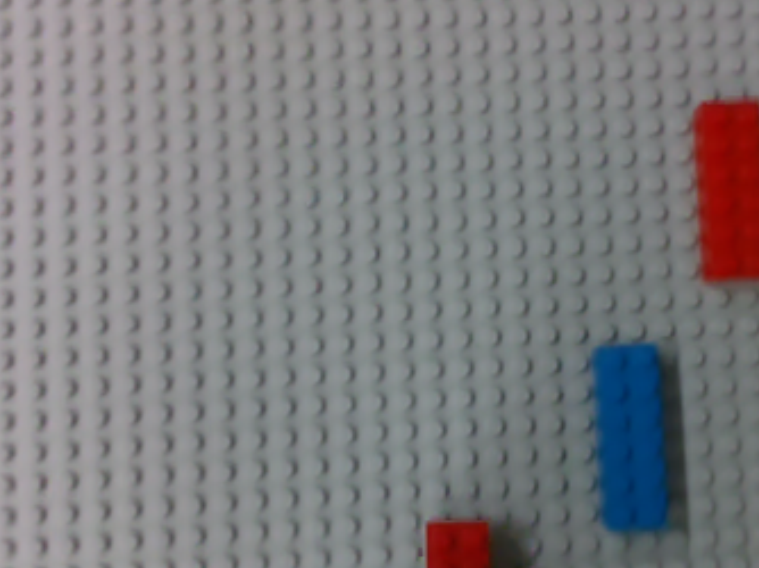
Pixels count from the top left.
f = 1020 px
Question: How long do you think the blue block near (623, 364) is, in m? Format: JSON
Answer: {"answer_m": 0.048}

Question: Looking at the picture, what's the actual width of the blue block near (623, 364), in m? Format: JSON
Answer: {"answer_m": 0.017}

